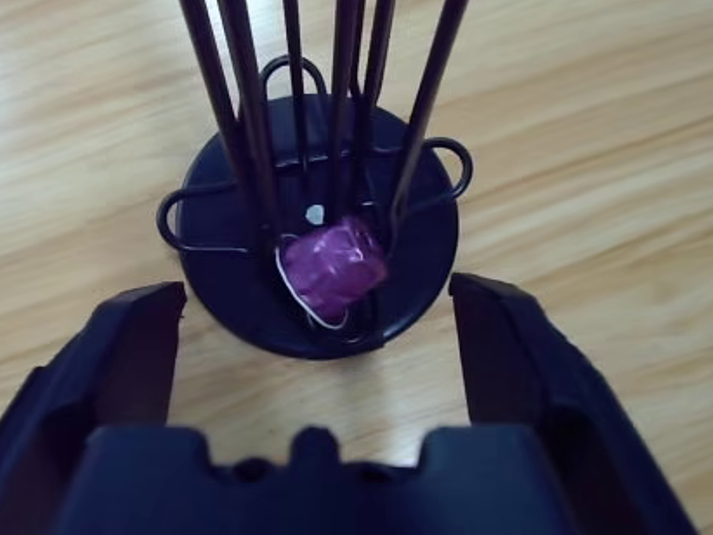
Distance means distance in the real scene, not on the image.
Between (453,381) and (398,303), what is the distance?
0.118 ft

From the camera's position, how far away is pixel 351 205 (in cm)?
20.1

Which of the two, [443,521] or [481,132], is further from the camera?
[481,132]

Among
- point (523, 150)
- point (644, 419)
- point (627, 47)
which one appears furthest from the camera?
point (627, 47)

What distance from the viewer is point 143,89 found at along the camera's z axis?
0.740 feet

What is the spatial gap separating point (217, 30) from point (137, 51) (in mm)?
37

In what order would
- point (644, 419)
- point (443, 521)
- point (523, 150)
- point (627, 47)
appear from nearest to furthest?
point (443, 521) < point (644, 419) < point (523, 150) < point (627, 47)

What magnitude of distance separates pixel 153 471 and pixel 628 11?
0.941 ft

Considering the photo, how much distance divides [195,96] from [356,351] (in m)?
0.132

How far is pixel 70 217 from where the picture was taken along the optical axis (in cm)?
20.4

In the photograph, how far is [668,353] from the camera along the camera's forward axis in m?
0.203

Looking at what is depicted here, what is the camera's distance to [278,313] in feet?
0.622

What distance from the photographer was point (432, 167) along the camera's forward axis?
0.214 metres

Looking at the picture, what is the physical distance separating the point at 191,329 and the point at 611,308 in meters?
0.162

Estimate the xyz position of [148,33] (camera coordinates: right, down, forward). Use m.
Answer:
(-0.094, -0.105, 0.235)

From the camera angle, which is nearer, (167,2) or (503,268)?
(503,268)

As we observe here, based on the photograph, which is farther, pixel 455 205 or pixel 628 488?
pixel 455 205

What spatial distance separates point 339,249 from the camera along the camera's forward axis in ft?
0.519

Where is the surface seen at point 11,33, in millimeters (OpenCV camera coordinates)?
(-157, -106, 230)

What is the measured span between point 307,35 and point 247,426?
0.568 feet

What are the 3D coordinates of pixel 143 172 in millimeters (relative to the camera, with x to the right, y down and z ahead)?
(-89, -39, 212)

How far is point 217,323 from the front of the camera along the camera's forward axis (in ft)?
0.636

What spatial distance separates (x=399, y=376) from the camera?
192 millimetres
